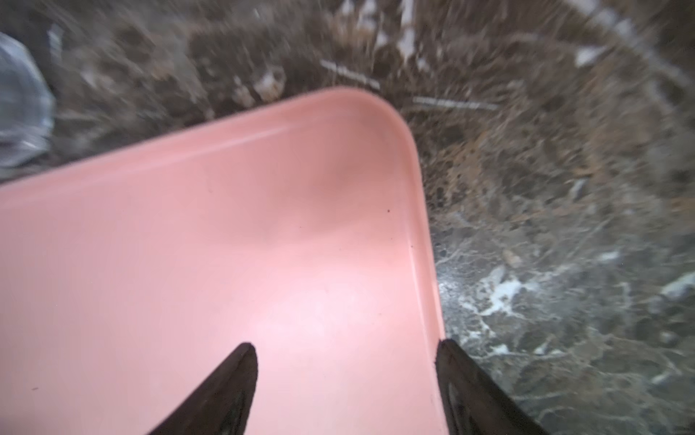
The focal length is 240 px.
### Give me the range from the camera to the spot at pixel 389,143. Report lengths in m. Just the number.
0.117

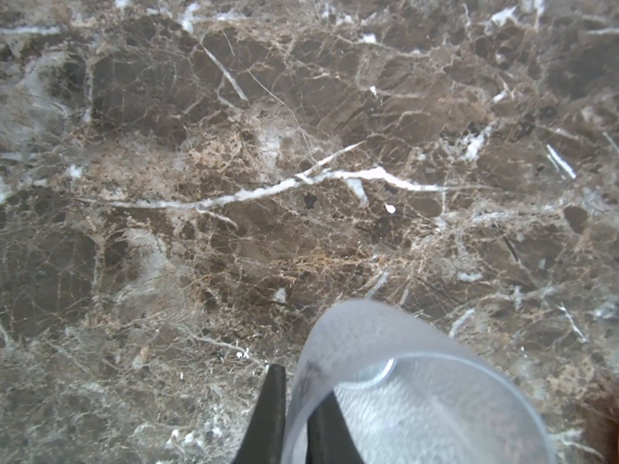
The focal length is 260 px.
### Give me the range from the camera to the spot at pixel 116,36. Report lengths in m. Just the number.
0.156

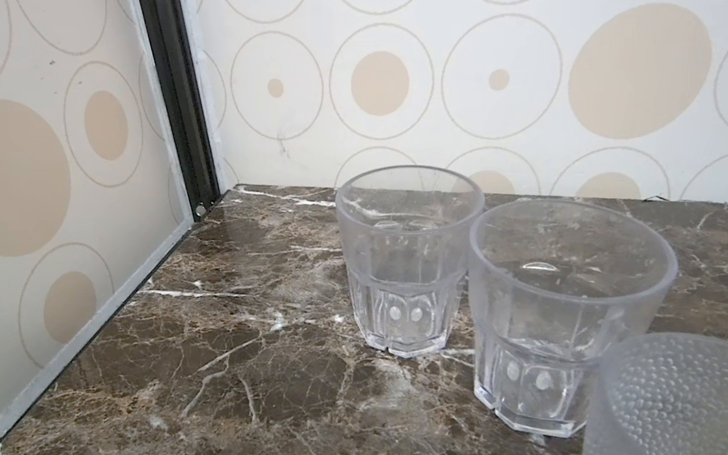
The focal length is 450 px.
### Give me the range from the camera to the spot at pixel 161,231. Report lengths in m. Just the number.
0.488

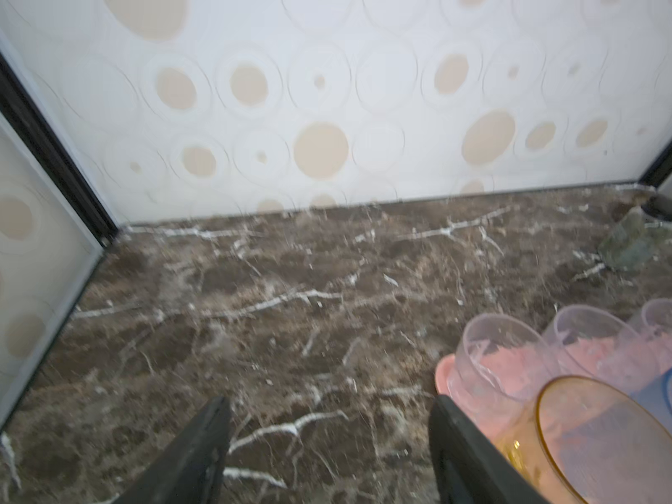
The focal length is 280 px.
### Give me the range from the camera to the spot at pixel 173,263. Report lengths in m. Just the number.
0.469

